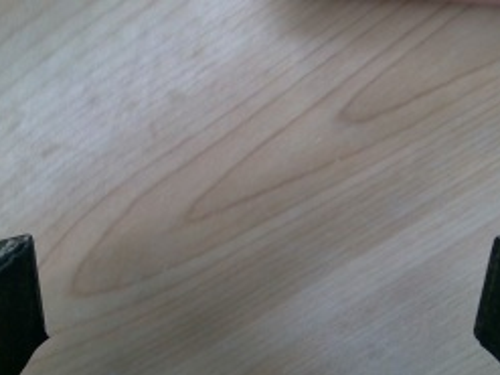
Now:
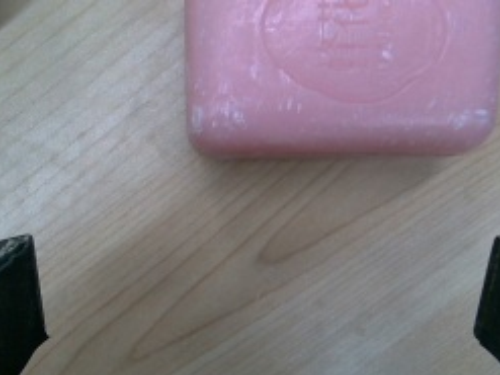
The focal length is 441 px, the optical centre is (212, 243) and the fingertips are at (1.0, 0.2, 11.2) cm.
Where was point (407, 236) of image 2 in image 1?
out of view
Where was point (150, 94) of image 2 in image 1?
out of view
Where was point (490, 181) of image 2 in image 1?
out of view
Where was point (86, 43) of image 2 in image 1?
out of view
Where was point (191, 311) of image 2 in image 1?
[260, 169]
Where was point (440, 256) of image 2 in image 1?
out of view
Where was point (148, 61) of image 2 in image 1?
out of view
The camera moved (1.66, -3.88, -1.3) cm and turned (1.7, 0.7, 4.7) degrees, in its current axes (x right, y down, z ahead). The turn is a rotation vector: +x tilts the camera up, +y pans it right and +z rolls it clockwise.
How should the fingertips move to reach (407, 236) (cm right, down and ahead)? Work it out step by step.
Match in image 1: out of view, so can't triangulate
Depth: about 13.6 cm
Right of the camera = (x - centre x) * depth / focal length = (407 - 212) * 13.6 / 441 = 6.0 cm
Down from the camera = (y - centre y) * depth / focal length = (236 - 243) * 13.6 / 441 = -0.2 cm
Offset = (right, down, depth) - fingertips = (6.0, -0.2, 13.6) - (1.0, 0.2, 11.2) = (5.0, -0.4, 2.4) cm
Between the fingers? no
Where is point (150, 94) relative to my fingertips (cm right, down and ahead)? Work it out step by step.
Match in image 1: out of view, so can't triangulate
Depth: about 12.9 cm
Right of the camera = (x - centre x) * depth / focal length = (150 - 212) * 12.9 / 441 = -1.8 cm
Down from the camera = (y - centre y) * depth / focal length = (94 - 243) * 12.9 / 441 = -4.4 cm
Offset = (right, down, depth) - fingertips = (-1.8, -4.4, 12.9) - (1.0, 0.2, 11.2) = (-2.8, -4.6, 1.7) cm
Between the fingers? no
